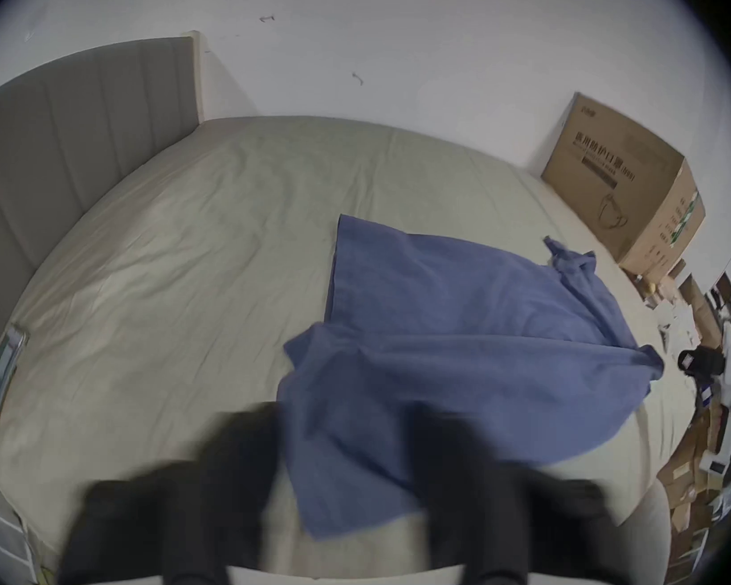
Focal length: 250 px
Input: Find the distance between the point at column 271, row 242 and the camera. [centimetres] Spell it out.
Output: twenty-nine centimetres
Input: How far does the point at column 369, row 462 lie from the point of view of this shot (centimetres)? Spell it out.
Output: fourteen centimetres
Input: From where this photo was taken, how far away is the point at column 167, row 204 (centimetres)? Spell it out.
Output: thirty-one centimetres
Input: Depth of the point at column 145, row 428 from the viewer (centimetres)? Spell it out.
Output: thirteen centimetres
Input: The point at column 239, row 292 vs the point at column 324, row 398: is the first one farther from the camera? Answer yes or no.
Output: yes
